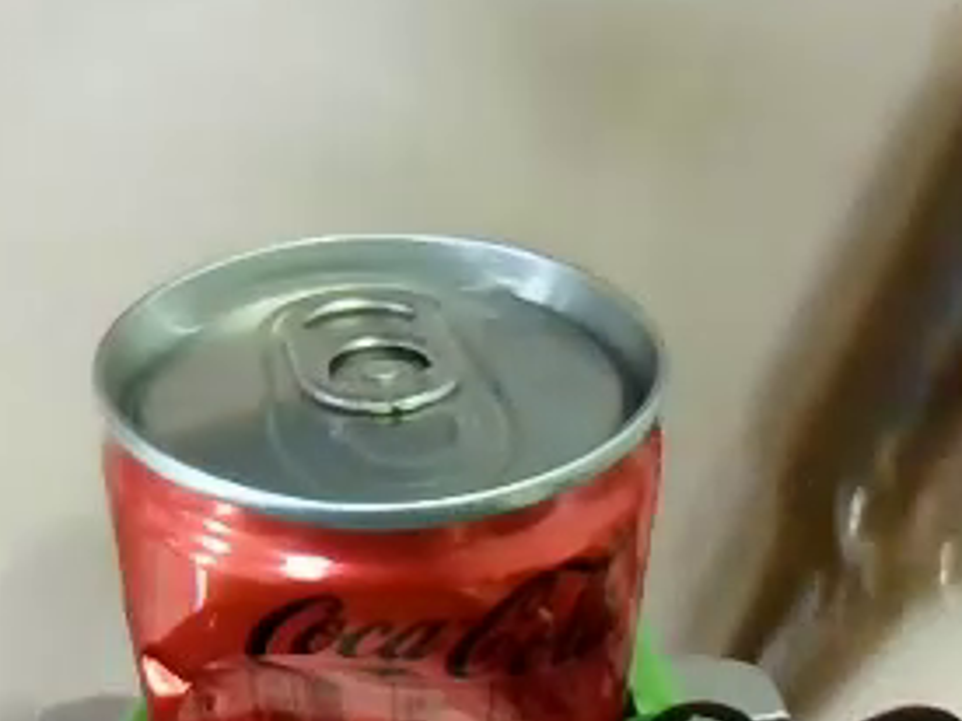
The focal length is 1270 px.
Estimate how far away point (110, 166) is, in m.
0.260
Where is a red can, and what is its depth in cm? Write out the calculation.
Position in the image: (383, 446)
Opposite edges: (135, 636), (635, 627)
Span in pixels = √((635 - 135)² + (636 - 627)²) = 500 px
Real span ≈ 4.3 cm
Depth = focal length · real span / span in pixels = 1270 · 4.3 / 500 = 10.9 cm
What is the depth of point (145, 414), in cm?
10.8
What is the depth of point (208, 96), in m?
0.255
